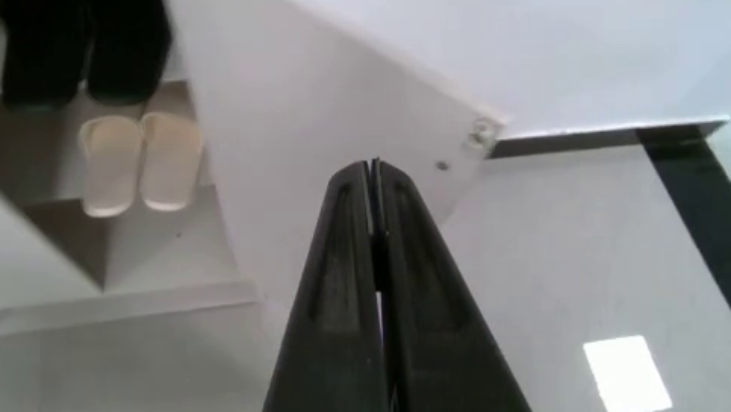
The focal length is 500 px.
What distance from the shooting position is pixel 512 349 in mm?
1161

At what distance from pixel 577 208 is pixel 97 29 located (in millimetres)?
1202

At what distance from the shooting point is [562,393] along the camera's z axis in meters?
1.129

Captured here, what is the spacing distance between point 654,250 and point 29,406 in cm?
153.1

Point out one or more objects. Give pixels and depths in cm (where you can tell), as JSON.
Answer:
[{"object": "open door", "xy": [307, 100]}, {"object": "dark strip", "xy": [703, 206], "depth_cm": 139.2}]

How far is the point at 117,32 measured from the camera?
0.555 metres

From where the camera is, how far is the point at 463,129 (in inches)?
15.98

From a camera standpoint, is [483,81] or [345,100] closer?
[345,100]

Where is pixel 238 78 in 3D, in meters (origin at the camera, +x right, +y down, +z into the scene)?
(-0.119, -0.118, 0.445)

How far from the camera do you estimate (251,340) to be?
1.115 meters

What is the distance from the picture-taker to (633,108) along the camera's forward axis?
1.226 metres

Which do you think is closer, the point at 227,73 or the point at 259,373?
the point at 227,73

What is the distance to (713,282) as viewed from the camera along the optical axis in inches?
51.10

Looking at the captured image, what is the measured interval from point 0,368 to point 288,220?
2.817 feet

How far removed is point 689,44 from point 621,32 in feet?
0.604

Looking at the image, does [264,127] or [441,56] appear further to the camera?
[441,56]

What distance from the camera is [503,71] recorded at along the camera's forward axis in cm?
101.2

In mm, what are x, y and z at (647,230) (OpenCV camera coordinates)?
(736, 65, 1343)
